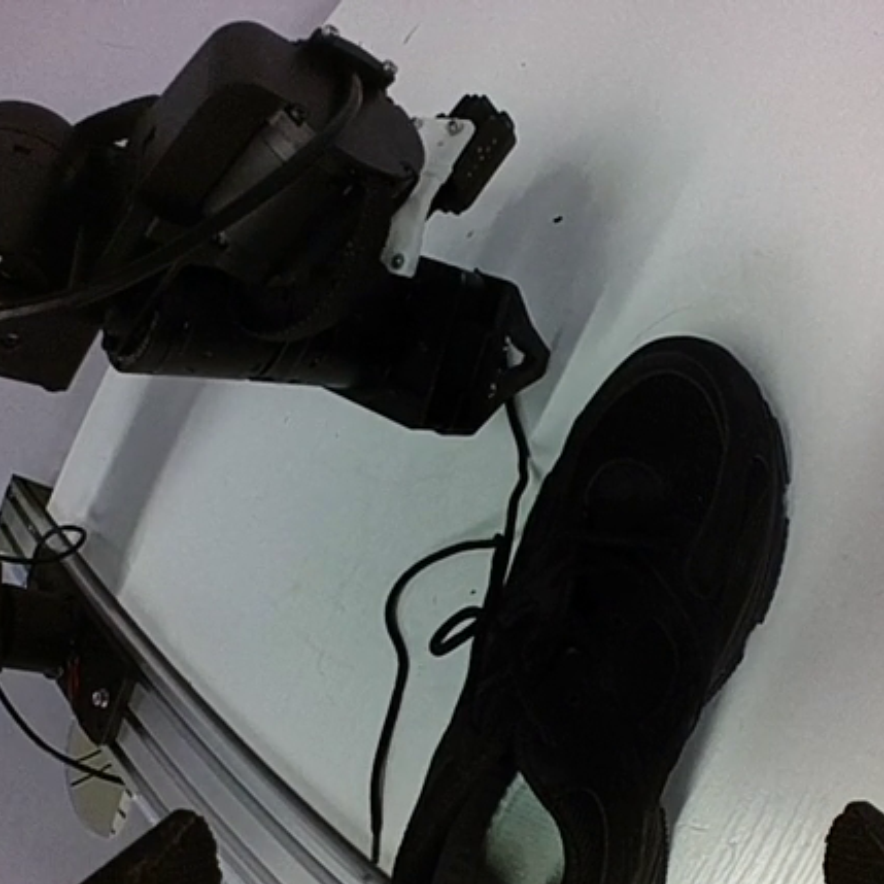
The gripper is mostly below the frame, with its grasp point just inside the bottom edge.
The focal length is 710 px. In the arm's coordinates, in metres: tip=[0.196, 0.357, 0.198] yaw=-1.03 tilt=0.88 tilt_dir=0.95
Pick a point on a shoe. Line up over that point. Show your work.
Shoe: at (631, 598)
Spot straight below the gripper: (745, 761)
Gap right in the picture ≈ -0.022 m
Gap up in the picture ≈ 0.059 m
Picture right, in the arm's axes = (cos(yaw), sin(yaw)) = (cos(-1.03), sin(-1.03)) = (0.515, -0.857)
Picture up, in the arm's axes = (-sin(yaw), cos(yaw)) = (0.857, 0.515)
Move = gap right × picture right + gap up × picture up = -0.022 × (0.515, -0.857) + 0.059 × (0.857, 0.515) = (0.039, 0.049) m
Goal = tip + move = (0.196, 0.357) + (0.039, 0.049) = (0.235, 0.406) m
Length of the move = √(0.039² + 0.049²) = 0.063 m
Lined up before the move (within 0.02 m)? 0.063 ≥ 0.02, so no
